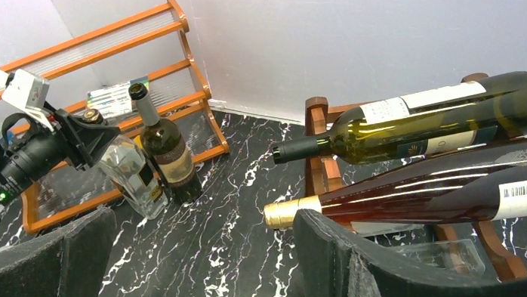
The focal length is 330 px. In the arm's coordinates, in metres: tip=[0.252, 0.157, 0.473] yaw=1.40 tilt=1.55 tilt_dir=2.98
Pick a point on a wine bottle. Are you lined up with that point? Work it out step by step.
Wine bottle: at (421, 117)
Where the gripper would land if lowered vertically: below the picture
Error right in the picture ≈ 0.203 m
Error up in the picture ≈ 0.193 m
Picture right, in the arm's axes = (cos(yaw), sin(yaw)) = (cos(1.40), sin(1.40)) = (0.170, 0.985)
Picture up, in the arm's axes = (-sin(yaw), cos(yaw)) = (-0.985, 0.170)
Move = error right * picture right + error up * picture up = 0.203 * (0.170, 0.985) + 0.193 * (-0.985, 0.170) = (-0.156, 0.233) m
Goal = tip + move = (0.252, 0.157) + (-0.156, 0.233) = (0.096, 0.390) m
Distance to move = sqrt((-0.156)^2 + 0.233^2) = 0.280 m
Lined up (within 0.02 m)? 0.280 >= 0.02, so no
